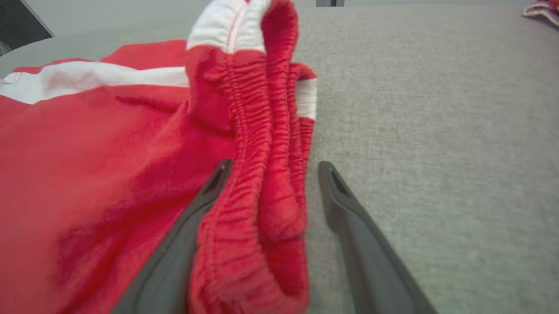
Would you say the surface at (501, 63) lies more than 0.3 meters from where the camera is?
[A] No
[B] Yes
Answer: A
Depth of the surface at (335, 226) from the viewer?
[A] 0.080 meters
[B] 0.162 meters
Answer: A
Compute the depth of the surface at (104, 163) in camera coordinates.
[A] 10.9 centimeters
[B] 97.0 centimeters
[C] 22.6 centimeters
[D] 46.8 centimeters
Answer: A
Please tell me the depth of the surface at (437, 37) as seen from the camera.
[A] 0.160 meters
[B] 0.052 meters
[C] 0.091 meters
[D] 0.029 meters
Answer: A
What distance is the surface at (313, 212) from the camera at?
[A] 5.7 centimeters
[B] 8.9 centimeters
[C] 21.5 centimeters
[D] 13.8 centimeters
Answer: B
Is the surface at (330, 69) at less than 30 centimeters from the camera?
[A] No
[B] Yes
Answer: B
